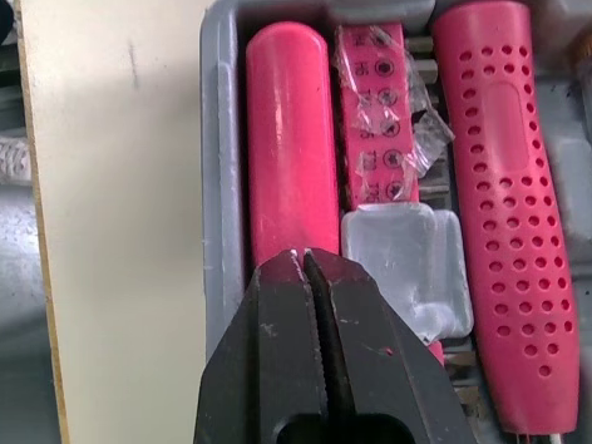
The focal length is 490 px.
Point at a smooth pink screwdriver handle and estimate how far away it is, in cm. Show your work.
Position in the image: (290, 164)
Edge pixels: (285, 23), (296, 248)
Size in the image = sqrt((296 - 285)**2 + (248 - 23)**2) = 225 px
Real size ~ 5.0 cm
Distance = focal length * real size / size in the image = 490 * 5.0 / 225 = 10.9 cm
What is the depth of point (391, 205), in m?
0.108
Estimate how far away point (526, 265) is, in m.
0.104
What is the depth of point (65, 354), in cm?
12.7
